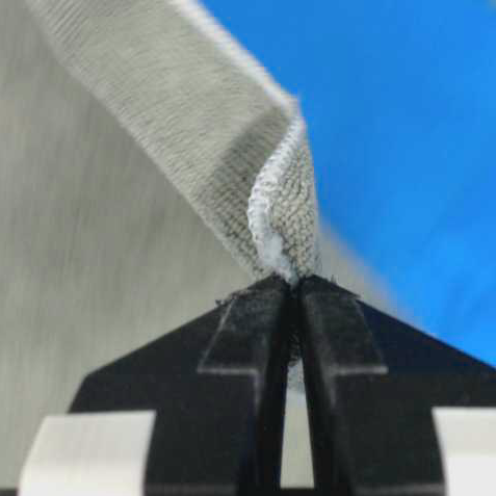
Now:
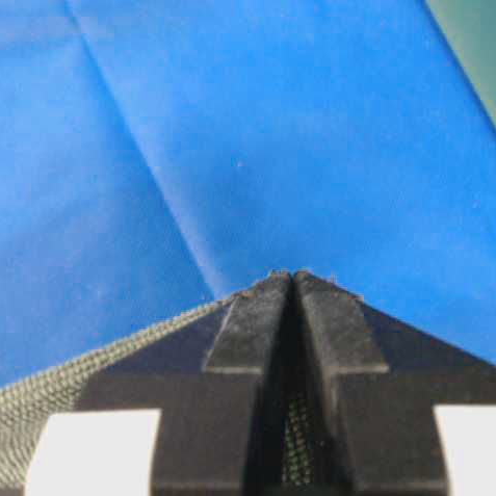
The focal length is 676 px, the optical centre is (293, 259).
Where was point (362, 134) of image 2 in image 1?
out of view
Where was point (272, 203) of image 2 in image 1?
out of view
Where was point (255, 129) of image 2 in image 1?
out of view
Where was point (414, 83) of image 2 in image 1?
out of view
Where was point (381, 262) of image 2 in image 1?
out of view
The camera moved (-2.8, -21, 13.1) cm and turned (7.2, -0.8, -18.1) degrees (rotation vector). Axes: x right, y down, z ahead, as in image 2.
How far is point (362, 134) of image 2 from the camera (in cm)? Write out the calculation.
In image 1: out of view, so can't triangulate
Depth by eye ≈ 30.0 cm
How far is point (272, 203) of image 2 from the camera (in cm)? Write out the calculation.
In image 1: out of view, so can't triangulate
Depth by eye ≈ 28.7 cm
